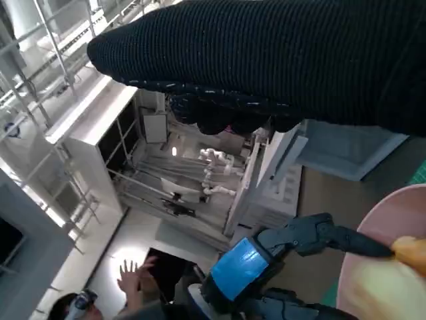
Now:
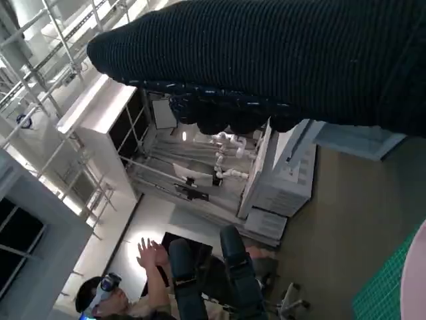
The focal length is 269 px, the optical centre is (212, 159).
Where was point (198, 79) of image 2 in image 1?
on the gripper
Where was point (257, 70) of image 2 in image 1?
on the gripper
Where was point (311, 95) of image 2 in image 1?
on the gripper
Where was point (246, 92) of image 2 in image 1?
on the gripper
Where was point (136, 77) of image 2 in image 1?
on the gripper
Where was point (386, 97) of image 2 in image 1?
on the gripper
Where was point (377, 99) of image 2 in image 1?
on the gripper
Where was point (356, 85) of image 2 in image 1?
on the gripper
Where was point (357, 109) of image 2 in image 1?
on the gripper
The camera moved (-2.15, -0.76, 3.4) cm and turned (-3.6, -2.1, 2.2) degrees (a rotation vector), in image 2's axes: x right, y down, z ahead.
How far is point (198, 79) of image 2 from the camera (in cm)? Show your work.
Same point in image 1: it moves with the camera, so can't triangulate
Depth by eye ≈ 8.2 cm
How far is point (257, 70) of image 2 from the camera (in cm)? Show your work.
Same point in image 1: it moves with the camera, so can't triangulate
Depth by eye ≈ 7.5 cm
